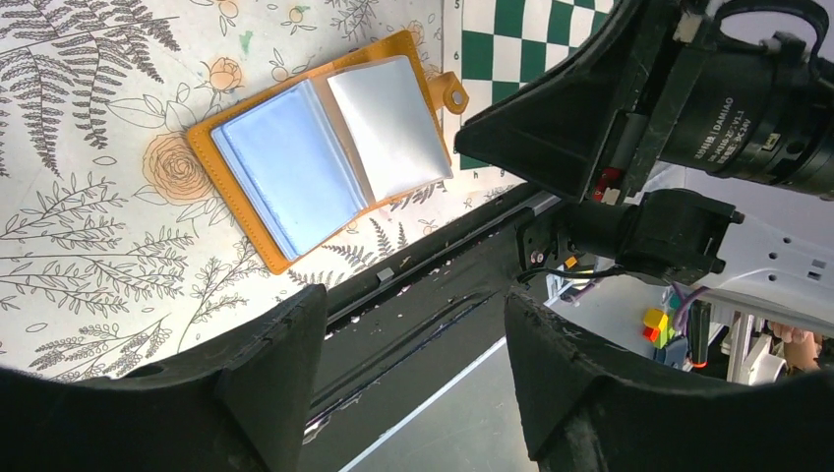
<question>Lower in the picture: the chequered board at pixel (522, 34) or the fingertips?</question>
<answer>The fingertips</answer>
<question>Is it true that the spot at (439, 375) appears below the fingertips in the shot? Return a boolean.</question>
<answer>True</answer>
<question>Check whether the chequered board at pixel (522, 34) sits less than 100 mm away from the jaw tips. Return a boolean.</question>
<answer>False</answer>
